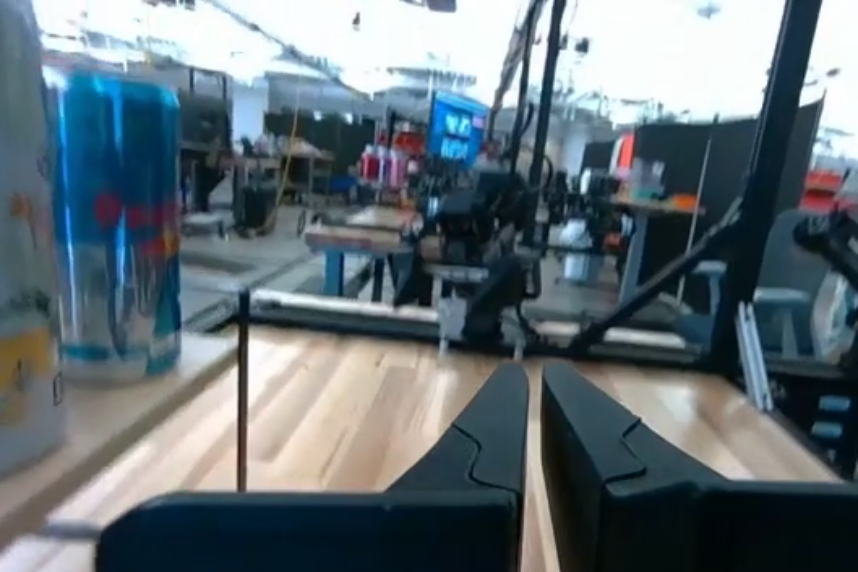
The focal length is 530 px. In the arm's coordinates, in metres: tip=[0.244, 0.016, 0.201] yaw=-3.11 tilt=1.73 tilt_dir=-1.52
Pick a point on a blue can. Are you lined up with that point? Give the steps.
Blue can: pixel (115, 227)
Spot straight below the gripper: below the image
Error right in the image ≈ -0.171 m
Error up in the image ≈ 0.121 m
Image right, in the arm's axes = (cos(yaw), sin(yaw)) = (cos(-3.11), sin(-3.11)) = (-1.000, -0.032)
Image up, in the arm's axes = (-sin(yaw), cos(yaw)) = (0.032, -1.000)
Move = error right × image right + error up × image up = -0.171 × (-1.000, -0.032) + 0.121 × (0.032, -1.000) = (0.175, -0.116) m
New position = tip + move = (0.244, 0.016) + (0.175, -0.116) = (0.419, -0.100) m
Distance to move = √(0.175² + (-0.116)²) = 0.210 m
Lined up (within 0.02 m)? 0.210 ≥ 0.02, so no
